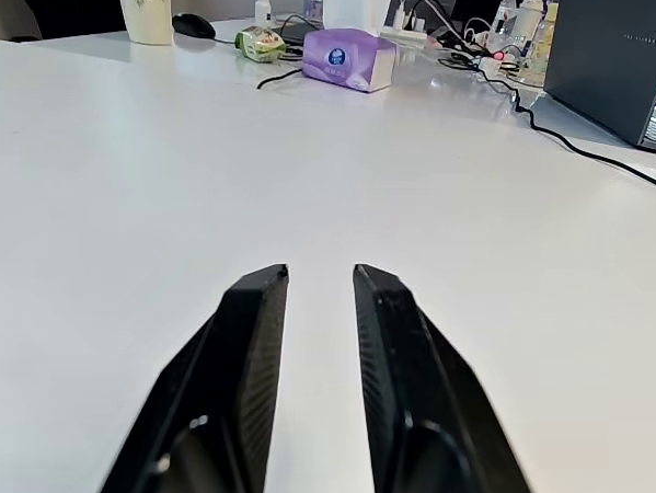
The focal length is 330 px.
depth of the dark computer mouse
A rough figure will do. Not visible? Then just say "N/A".
67 cm
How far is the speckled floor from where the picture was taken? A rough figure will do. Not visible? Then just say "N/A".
N/A
The point at (318,77) and the purple tissue box at (349,60): distance? A rough figure will do. Not visible? Then just say "N/A".
5 cm
Hey, which is nearer the camera, the point at (285,73) or the point at (584,488)?
the point at (584,488)
